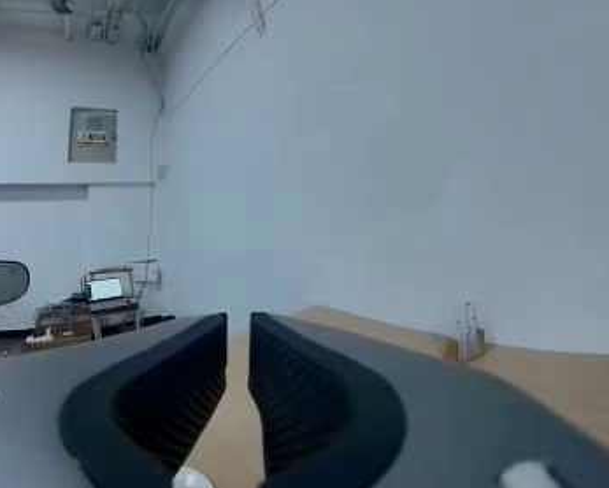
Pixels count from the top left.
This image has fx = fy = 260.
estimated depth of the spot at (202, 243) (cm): 166
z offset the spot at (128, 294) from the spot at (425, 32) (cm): 127
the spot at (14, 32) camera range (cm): 96
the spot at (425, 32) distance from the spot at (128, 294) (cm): 237
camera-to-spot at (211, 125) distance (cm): 143
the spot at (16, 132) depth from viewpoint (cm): 124
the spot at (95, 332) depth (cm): 155
